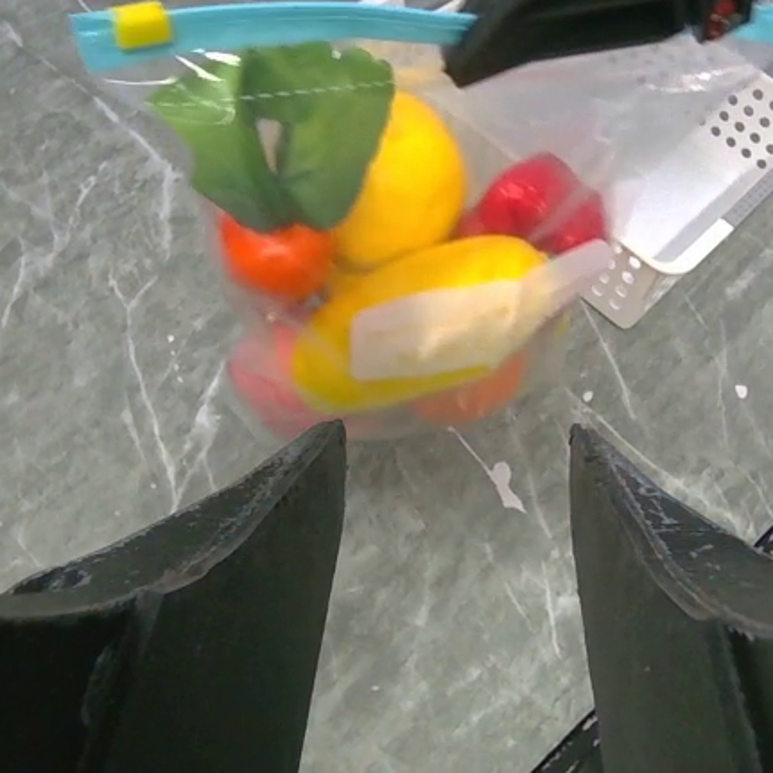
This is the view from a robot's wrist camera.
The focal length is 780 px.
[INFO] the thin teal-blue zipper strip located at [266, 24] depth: 0.225 metres.
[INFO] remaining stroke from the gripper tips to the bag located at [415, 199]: 0.151 metres.
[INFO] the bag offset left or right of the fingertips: 0.024 metres to the left.
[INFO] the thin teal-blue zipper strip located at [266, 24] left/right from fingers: 0.061 metres to the left.
